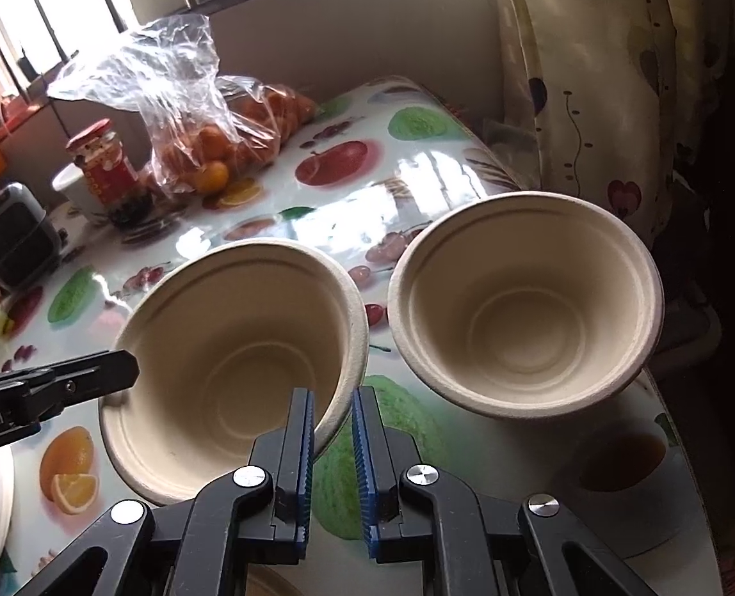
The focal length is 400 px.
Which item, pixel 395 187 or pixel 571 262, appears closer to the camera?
pixel 571 262

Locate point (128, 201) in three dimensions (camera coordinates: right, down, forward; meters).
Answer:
(-0.288, -0.119, 0.405)

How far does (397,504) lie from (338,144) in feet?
1.344

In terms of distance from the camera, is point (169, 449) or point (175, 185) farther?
point (175, 185)

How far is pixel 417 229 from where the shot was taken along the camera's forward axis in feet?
0.941

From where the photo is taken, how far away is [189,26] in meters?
0.372

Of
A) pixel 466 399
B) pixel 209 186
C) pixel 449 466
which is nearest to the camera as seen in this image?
pixel 466 399

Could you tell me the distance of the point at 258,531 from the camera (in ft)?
0.216

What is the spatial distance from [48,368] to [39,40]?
0.782 metres

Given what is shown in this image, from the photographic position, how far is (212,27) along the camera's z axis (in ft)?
1.588

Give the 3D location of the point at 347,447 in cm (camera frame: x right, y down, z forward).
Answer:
(-0.9, 7.6, 19.1)

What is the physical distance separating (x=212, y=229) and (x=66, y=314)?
0.618 feet

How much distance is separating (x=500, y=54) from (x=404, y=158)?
1.281 ft

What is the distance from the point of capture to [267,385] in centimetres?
19.1

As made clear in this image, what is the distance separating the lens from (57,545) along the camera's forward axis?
6.34 inches

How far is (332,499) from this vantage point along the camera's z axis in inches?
6.84

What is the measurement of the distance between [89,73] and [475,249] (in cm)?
51.4

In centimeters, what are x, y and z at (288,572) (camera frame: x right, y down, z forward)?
(-3.4, 12.9, 15.0)

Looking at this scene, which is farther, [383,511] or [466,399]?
[466,399]

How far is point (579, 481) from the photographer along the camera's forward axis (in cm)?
14.7

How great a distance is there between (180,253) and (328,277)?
0.245m

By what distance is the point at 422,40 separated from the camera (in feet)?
1.750

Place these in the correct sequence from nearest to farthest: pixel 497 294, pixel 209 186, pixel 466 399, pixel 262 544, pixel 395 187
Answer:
1. pixel 262 544
2. pixel 466 399
3. pixel 497 294
4. pixel 395 187
5. pixel 209 186
